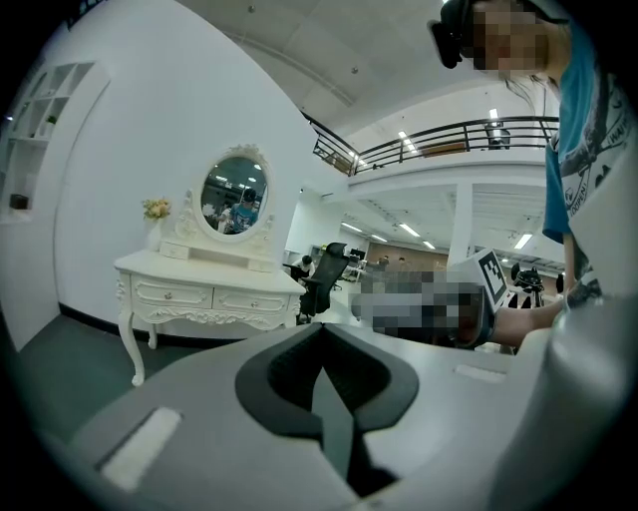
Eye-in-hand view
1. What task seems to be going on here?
Handling or setting up gripper equipment
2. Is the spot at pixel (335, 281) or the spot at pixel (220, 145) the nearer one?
spot at pixel (220, 145)
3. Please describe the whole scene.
A wide-angle view shows a bright indoor space with white walls, an ornate white dressing table and an upper level with a dark railing. A person in a blue top and a dark cap leans in on the right, reaching toward some equipment. Behind them are a black office chair, more people and rows of ceiling lights, while grey and black gripper parts fill the foreground.
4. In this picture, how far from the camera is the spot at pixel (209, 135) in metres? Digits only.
0.709
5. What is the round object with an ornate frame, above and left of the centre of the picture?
A mirror
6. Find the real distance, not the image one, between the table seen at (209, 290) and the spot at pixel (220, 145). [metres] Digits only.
0.924
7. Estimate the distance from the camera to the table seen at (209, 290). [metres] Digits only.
0.591
